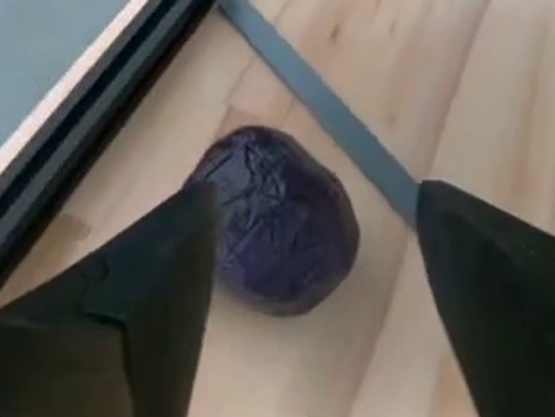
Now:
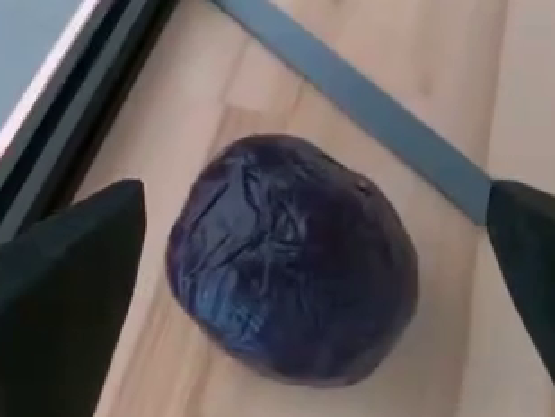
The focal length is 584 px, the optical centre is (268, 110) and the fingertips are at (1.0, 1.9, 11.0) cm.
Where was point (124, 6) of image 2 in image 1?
[160, 18]
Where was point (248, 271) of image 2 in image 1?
[240, 211]
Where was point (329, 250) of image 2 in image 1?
[299, 207]
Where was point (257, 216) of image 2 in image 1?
[252, 176]
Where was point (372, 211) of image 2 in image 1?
[333, 191]
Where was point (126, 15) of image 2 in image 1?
[162, 24]
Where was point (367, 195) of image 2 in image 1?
[332, 181]
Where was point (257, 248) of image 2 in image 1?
[248, 198]
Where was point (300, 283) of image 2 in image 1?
[275, 225]
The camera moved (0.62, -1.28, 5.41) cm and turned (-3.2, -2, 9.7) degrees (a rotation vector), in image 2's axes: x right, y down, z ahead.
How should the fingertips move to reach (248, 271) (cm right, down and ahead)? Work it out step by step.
Match in image 1: (240, 211)
Lens distortion: small
Without the rotation = (240, 211) rotated by (3.2, 2, -9.7) degrees = (275, 179)
Parallax in y = 179 − 271 = -92 px
Pixels from centre = 179 − 110 = 69 px
Depth = (focal length × move down − pixels from centre × move ahead) ÷ parallax = (584 × (-1.28) − 69 × 5.41) ÷ (-92) = (-747.52 − 373.29) ÷ (-92) = -1120.81 ÷ (-92) = 12.2 cm
Right of the camera = (x − centre x) × depth ÷ focal length = (248 − 268) × 12.2 ÷ 584 = -0.4 cm
Down from the camera = (y − centre y) × depth ÷ focal length = (271 − 110) × 12.2 ÷ 584 = 3.4 cm
Offset = (right, down, depth) − fingertips = (-0.4, 3.4, 12.2) − (1.0, 1.9, 11.0) = (-1.4, 1.5, 1.2) cm
Would closing now pinch that exact spot? maybe
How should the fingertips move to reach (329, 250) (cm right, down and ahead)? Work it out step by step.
Match in image 1: (299, 207)
Lens distortion: small
Without the rotation = (299, 207) rotated by (3.2, 2, -9.7) degrees = (332, 166)
Parallax in y = 166 − 250 = -84 px
Pixels from centre = 166 − 110 = 56 px
Depth = (focal length × move down − pixels from centre × move ahead) ÷ parallax = (584 × (-1.28) − 56 × 5.41) ÷ (-84) = (-747.52 − 302.96) ÷ (-84) = -1050.48 ÷ (-84) = 12.5 cm
Right of the camera = (x − centre x) × depth ÷ focal length = (329 − 268) × 12.5 ÷ 584 = 1.3 cm
Down from the camera = (y − centre y) × depth ÷ focal length = (250 − 110) × 12.5 ÷ 584 = 3.0 cm
Offset = (right, down, depth) − fingertips = (1.3, 3.0, 12.5) − (1.0, 1.9, 11.0) = (0.3, 1.1, 1.5) cm
Would closing now pinch that exact spot? maybe
